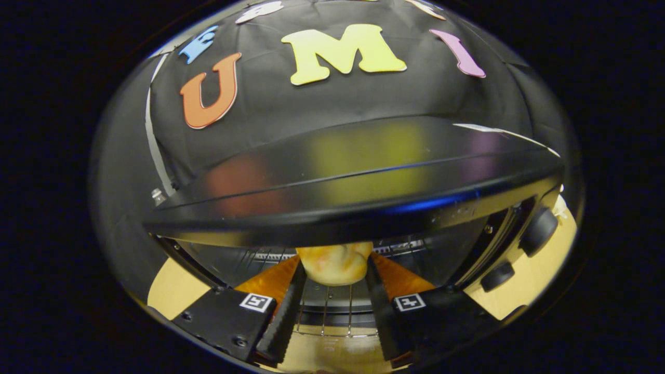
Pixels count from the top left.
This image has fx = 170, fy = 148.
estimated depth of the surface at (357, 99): 37.9cm
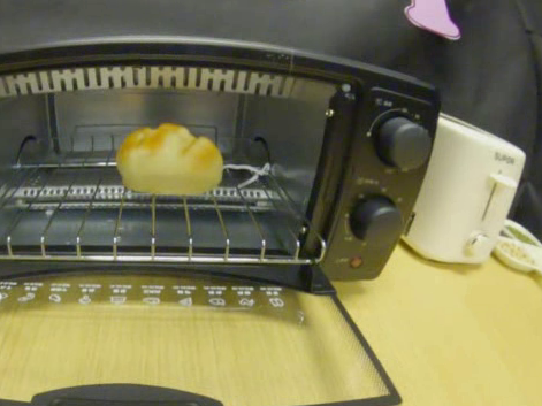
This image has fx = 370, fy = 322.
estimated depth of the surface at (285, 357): 21.1cm
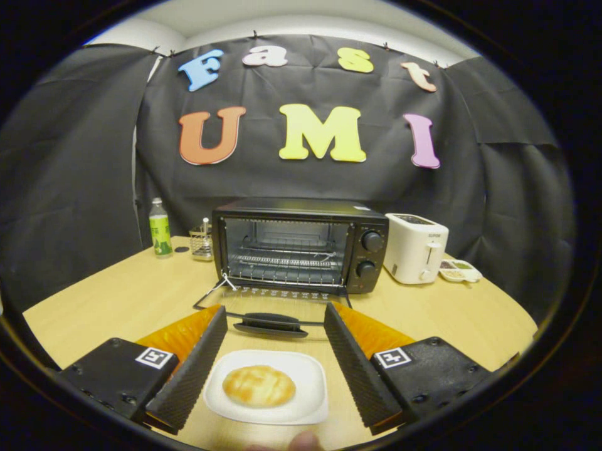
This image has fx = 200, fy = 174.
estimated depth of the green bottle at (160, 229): 47.9cm
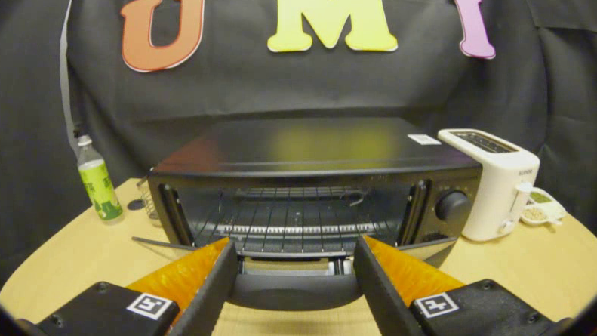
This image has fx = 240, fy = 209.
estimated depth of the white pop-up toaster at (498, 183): 25.3cm
